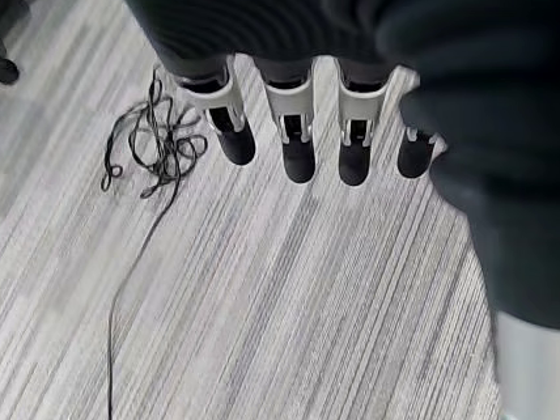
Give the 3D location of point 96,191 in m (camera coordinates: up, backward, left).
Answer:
(0.029, -0.836, 0.336)

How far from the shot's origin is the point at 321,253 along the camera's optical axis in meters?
0.590

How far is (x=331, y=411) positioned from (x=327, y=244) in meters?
0.229

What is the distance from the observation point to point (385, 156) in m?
0.617

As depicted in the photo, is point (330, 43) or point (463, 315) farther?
point (463, 315)

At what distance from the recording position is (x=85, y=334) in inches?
27.79

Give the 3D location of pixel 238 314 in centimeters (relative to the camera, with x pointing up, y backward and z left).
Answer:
(-15.4, -60.2, 6.0)

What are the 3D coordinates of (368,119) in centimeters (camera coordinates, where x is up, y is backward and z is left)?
(3.2, -15.0, -3.2)

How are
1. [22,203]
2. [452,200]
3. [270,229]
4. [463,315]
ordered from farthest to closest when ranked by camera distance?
[22,203] → [270,229] → [463,315] → [452,200]

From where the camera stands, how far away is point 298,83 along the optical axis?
14.2 cm

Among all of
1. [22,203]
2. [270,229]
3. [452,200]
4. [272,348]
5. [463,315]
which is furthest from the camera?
[22,203]

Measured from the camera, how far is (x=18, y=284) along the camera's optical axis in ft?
2.682

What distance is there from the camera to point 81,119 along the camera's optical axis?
3.071 feet

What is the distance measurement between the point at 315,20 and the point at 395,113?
1.975 feet

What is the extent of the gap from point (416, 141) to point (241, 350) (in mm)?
501

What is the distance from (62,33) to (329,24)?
1182mm

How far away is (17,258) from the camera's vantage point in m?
0.847

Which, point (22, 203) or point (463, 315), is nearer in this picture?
point (463, 315)

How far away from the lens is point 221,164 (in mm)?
744

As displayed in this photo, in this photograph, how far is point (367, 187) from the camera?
0.607 meters

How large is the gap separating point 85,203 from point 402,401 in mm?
670

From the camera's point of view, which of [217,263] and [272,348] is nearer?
[272,348]

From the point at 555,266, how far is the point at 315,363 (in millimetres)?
509
